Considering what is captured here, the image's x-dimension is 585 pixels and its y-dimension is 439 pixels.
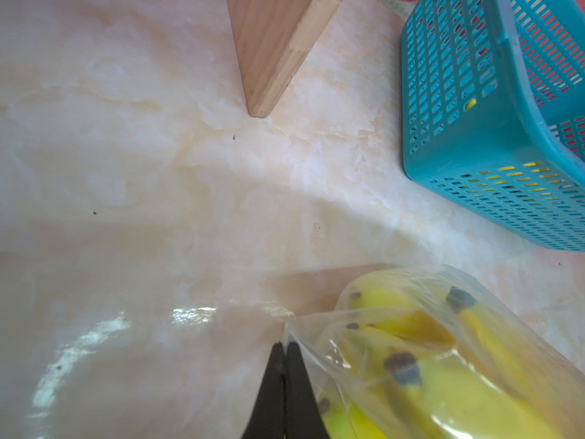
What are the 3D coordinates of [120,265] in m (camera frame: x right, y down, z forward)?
(-0.084, 0.021, 0.118)

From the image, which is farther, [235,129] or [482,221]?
[482,221]

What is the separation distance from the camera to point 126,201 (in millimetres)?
125

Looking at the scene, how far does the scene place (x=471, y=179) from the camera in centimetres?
20.0

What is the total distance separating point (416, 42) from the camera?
0.817 ft

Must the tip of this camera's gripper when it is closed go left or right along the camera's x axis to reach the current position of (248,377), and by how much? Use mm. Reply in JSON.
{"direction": "left", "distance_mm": 22}

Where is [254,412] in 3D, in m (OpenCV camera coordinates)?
(-0.010, 0.047, 0.064)

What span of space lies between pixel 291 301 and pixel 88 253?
110 mm

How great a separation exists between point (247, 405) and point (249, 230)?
0.089m

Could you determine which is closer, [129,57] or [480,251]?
[129,57]

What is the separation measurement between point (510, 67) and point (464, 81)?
0.047 metres

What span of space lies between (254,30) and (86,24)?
0.095 metres

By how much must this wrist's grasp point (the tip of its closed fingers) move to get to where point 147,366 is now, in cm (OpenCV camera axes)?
(-6.6, 1.6, 1.9)

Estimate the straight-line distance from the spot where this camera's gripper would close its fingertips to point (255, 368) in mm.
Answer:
53

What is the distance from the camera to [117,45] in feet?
0.460

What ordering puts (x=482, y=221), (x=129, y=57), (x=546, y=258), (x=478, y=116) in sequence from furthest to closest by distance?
(x=546, y=258) → (x=482, y=221) → (x=478, y=116) → (x=129, y=57)

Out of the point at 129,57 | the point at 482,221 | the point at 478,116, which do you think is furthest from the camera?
the point at 482,221

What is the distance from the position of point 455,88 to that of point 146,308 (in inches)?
9.68

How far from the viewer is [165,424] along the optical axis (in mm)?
113

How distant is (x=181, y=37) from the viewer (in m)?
0.160

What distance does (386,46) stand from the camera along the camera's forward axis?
0.907 feet

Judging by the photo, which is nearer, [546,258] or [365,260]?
[365,260]

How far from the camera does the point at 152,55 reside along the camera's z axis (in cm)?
14.8

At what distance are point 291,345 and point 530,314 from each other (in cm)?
34.3

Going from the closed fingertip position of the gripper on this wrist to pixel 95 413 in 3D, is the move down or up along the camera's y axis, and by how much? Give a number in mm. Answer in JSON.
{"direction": "down", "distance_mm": 28}

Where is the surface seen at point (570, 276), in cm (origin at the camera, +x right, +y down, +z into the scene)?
(40.5, 7.7, 37.1)

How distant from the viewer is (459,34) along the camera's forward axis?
0.636 ft
